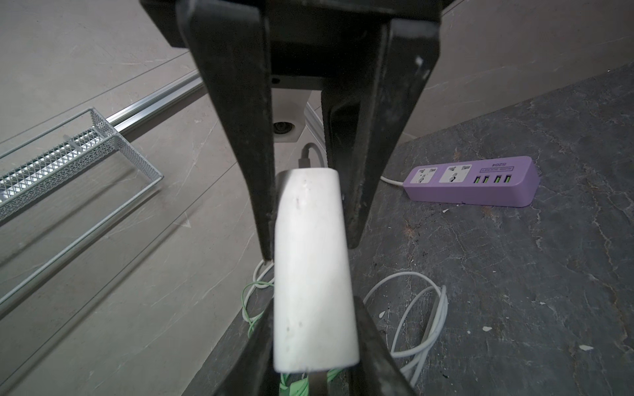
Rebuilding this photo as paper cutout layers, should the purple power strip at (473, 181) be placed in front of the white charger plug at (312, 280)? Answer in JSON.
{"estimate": "no"}

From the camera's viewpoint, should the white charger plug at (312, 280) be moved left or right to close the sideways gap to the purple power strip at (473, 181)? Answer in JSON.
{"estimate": "right"}

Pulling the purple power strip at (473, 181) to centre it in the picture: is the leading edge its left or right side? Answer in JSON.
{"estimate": "left"}

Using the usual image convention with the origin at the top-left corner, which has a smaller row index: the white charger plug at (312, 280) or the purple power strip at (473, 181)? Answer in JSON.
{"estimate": "the purple power strip"}

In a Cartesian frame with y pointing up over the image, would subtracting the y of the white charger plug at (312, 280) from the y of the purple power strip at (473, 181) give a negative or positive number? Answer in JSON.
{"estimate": "positive"}

